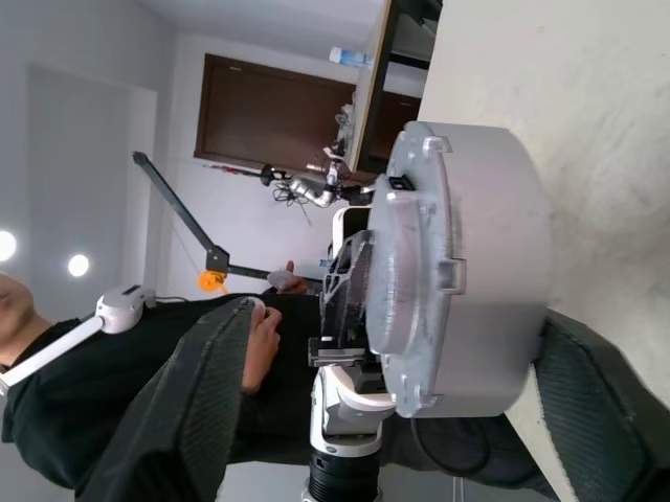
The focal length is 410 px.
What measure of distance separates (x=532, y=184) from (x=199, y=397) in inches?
3.02

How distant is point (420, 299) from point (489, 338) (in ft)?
0.052

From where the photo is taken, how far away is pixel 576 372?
0.078 meters

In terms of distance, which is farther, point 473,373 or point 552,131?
point 552,131

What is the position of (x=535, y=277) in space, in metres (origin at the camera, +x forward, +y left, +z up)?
(0.082, -0.040, -0.006)

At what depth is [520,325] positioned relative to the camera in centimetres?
8.3

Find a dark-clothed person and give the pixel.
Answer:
(106, 397)

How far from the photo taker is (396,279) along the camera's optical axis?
92 mm

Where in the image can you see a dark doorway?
(277,116)

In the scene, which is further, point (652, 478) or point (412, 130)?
point (412, 130)

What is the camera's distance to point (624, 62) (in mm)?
218

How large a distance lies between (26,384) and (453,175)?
860 millimetres

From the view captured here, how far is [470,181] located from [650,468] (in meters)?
0.056

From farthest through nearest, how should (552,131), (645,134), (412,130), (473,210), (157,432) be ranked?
(552,131)
(645,134)
(412,130)
(473,210)
(157,432)

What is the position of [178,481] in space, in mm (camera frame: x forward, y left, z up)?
(62, 23, -35)

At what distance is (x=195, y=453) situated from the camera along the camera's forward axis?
0.065 m

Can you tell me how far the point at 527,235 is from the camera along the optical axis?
0.270ft

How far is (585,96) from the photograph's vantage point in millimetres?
244

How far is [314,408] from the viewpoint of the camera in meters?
0.285
